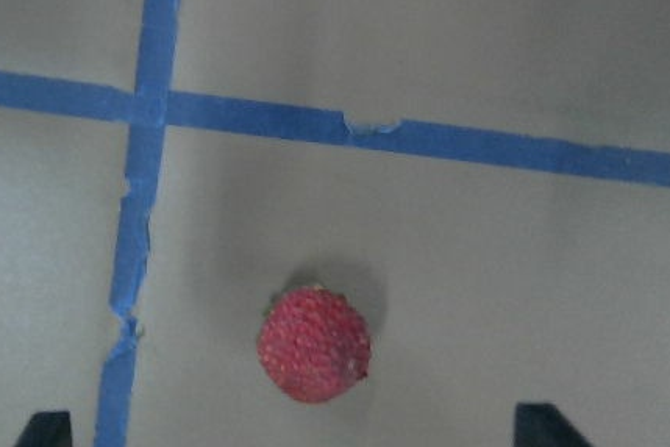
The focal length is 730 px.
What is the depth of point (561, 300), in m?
0.215
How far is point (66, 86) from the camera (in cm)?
19.7
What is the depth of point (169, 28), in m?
0.195
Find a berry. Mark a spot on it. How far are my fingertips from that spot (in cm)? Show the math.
Where the fingertips would meet: pixel (288, 425), depth ≈ 16.0 cm
Berry: pixel (313, 344), depth ≈ 18.6 cm
Ahead = object depth - fingertip depth = 18.6 - 16.0 = 2.6 cm
Right of the fingertips ≈ 0.8 cm
Down from the fingertips ≈ -1.2 cm
Distance = sqrt(ahead^2 + right^2 + down^2) = sqrt(2.6^2 + 0.8^2 + (-1.2)^2) = 3.0 cm
